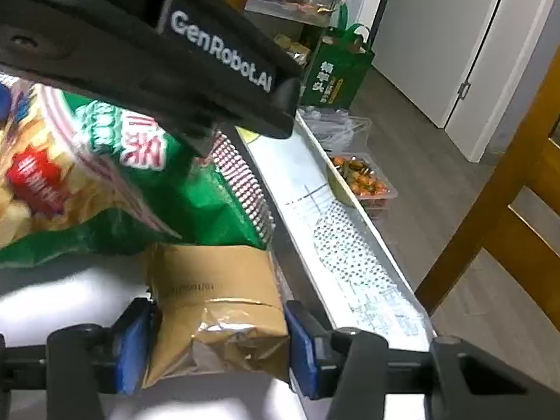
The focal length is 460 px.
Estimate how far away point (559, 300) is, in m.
0.480
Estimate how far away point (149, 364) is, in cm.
11.6
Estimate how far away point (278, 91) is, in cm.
10.3
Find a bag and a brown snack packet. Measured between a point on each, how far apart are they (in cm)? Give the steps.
Bag: at (342, 56), depth ≈ 144.6 cm
Brown snack packet: at (220, 303), depth ≈ 11.9 cm
Difference in the image plane ≈ 66.8 cm
Depth difference = 144.6 - 11.9 = 132.7 cm
Distance = sqrt(difference in the image plane^2 + depth difference^2) = sqrt(66.8^2 + 132.7^2) = 148.6 cm
